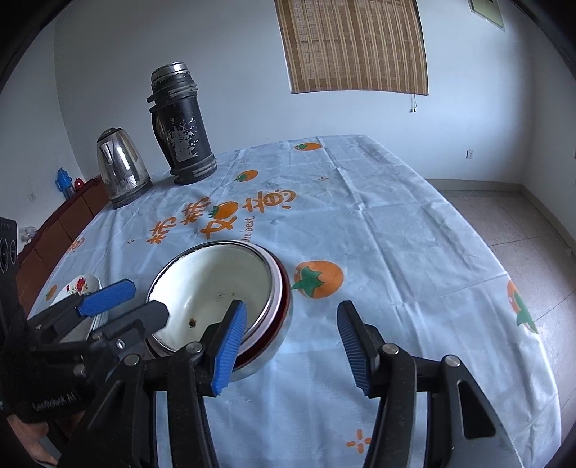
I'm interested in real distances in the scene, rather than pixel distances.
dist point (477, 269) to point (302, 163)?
420 mm
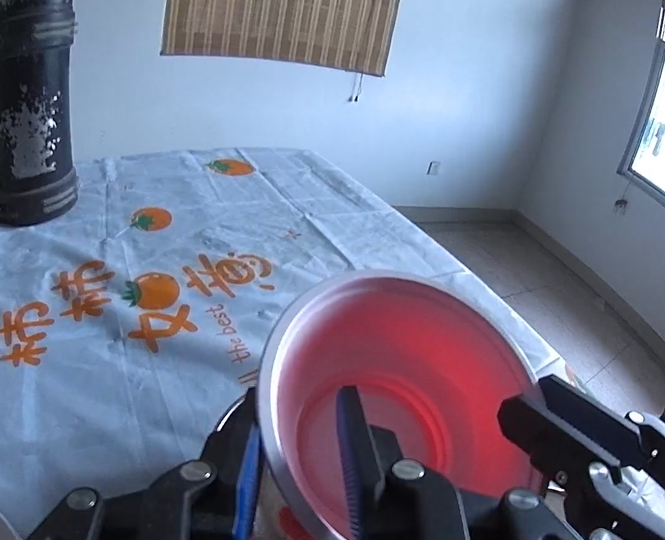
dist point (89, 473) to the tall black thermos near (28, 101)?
396 mm
